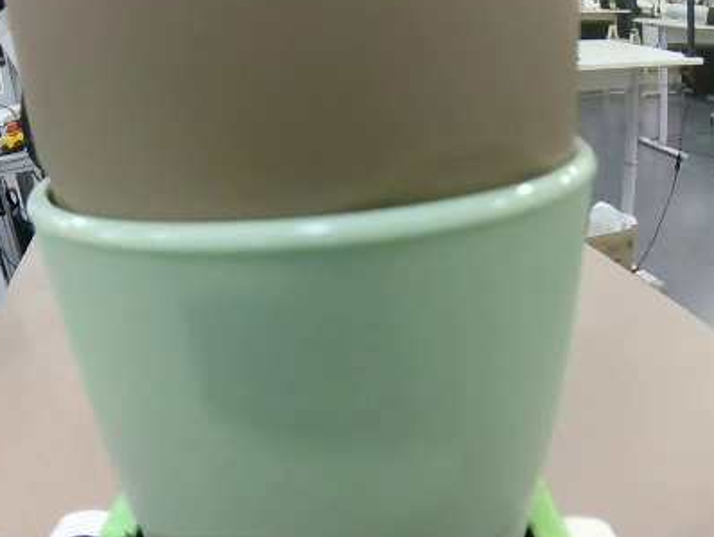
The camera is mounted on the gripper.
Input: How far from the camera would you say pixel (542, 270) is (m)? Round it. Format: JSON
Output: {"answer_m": 0.07}
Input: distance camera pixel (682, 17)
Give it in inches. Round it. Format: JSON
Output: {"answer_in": 151}
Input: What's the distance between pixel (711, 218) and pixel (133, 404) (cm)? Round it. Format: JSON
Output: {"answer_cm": 329}
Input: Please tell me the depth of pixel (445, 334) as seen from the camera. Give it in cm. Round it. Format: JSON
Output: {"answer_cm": 6}
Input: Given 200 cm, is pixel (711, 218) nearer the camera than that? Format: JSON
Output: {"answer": false}
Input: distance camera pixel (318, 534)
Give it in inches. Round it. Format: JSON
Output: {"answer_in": 3}
